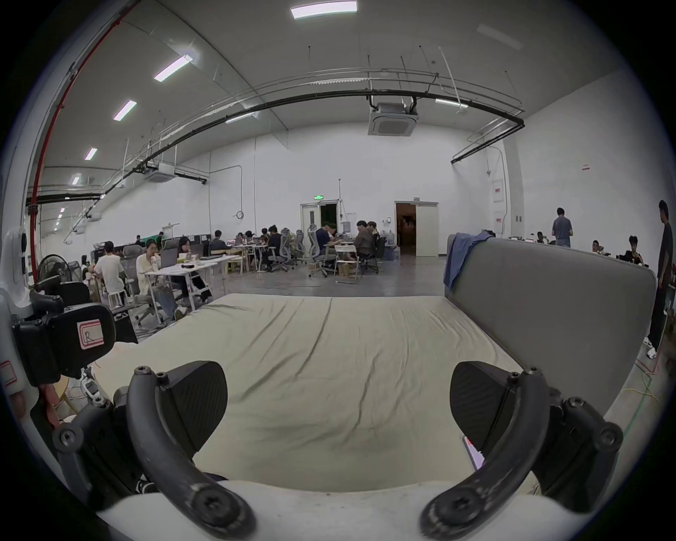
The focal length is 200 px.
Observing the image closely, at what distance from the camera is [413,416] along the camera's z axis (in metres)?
0.484

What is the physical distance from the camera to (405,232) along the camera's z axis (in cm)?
741.3

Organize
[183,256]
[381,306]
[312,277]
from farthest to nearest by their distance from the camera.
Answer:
[312,277] > [183,256] > [381,306]

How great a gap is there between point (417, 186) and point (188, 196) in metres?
10.488

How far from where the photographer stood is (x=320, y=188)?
7198 millimetres

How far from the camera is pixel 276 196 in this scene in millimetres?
7412

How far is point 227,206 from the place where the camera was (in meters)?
7.679

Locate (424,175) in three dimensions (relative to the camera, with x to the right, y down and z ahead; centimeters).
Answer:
(327.4, -362.9, 662.0)

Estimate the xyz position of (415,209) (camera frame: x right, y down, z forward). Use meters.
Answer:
(2.941, -2.311, 6.970)

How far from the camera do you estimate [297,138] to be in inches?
269.61

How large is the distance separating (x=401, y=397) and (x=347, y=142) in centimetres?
814.5

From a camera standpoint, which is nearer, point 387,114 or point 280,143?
point 387,114

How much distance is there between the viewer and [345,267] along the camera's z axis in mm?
4312

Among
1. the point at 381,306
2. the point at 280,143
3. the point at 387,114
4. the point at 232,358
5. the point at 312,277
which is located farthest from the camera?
the point at 280,143

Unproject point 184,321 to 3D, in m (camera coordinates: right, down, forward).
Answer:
(-1.092, 0.360, 1.122)

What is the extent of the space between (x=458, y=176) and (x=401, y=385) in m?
8.406

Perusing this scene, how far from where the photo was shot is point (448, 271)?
1.329 metres

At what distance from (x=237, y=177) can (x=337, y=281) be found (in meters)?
6.849

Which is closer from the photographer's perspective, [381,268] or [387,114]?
[387,114]

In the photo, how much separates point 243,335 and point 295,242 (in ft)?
17.298

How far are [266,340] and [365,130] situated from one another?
8.160 m

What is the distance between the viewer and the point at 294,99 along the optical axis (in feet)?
9.369

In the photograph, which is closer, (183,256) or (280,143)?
(183,256)
